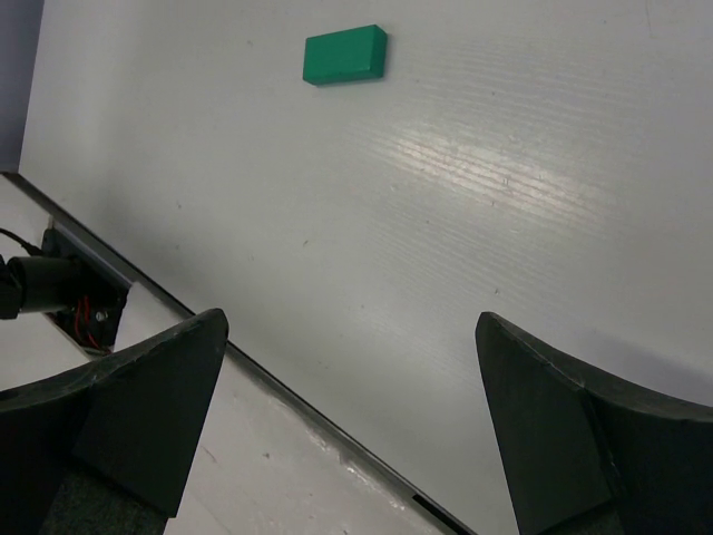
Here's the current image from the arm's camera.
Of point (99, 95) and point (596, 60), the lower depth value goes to point (596, 60).
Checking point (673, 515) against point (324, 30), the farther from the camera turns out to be point (324, 30).
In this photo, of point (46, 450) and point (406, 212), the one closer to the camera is point (46, 450).
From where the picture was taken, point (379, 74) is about 28.5 centimetres away.
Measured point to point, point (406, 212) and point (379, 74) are 9.3 centimetres apart.
